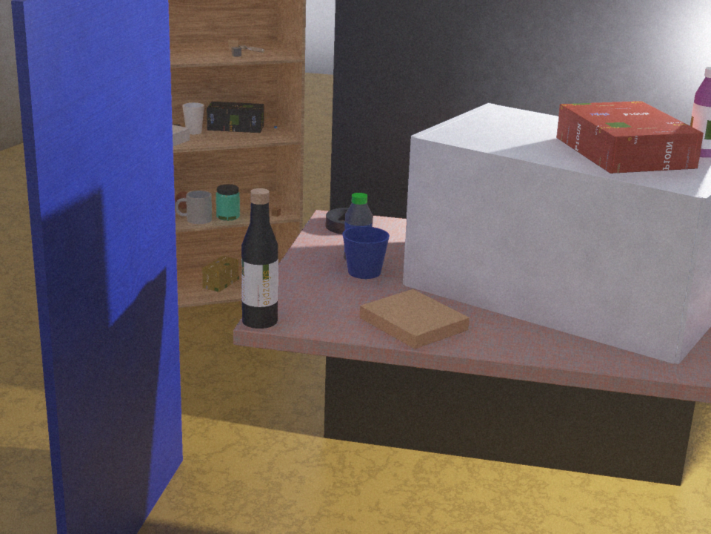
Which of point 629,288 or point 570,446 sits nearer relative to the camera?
point 629,288

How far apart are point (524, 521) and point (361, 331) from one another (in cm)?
91.8

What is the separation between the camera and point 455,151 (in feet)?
6.12

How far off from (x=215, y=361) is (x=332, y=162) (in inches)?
35.54

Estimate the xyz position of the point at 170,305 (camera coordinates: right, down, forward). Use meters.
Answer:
(-0.419, 0.088, 2.493)

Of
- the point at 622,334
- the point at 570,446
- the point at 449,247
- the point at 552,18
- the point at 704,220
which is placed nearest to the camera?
the point at 704,220

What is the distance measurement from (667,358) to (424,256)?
18.17 inches

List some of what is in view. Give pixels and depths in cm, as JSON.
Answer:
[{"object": "bottle", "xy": [259, 265], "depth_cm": 178.7}]

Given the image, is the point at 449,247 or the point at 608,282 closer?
the point at 608,282

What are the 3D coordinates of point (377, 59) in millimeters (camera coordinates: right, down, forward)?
(48, -457, 2424)

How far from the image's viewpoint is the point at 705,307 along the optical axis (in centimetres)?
182.8

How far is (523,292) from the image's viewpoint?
6.164 feet

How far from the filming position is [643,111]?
1.88 metres

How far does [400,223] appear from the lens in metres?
2.31

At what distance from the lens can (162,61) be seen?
7.473 feet

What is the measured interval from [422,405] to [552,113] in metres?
0.80

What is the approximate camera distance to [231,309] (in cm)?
351.3

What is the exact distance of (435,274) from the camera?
1.97m
